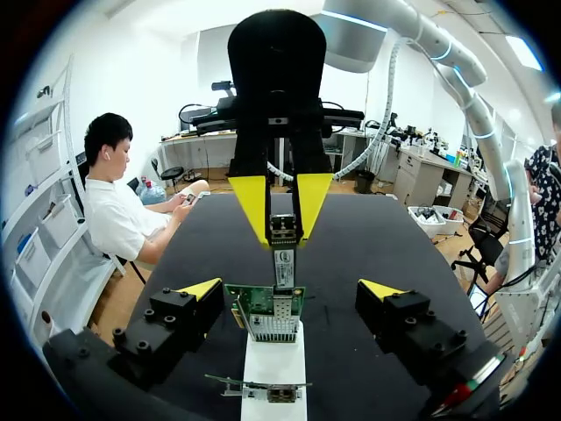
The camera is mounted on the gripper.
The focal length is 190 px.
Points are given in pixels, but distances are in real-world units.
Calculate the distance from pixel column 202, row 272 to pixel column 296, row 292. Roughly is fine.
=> 0.25 m
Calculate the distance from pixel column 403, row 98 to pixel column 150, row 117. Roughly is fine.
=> 3.82 m
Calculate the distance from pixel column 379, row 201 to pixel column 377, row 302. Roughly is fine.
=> 0.58 m
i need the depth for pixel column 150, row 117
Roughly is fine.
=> 1.72 m
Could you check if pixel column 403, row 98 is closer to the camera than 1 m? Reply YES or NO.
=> NO
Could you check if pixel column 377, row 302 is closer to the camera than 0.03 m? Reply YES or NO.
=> NO
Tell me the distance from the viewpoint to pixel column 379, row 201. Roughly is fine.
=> 0.58 m
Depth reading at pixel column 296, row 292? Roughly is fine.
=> 0.14 m
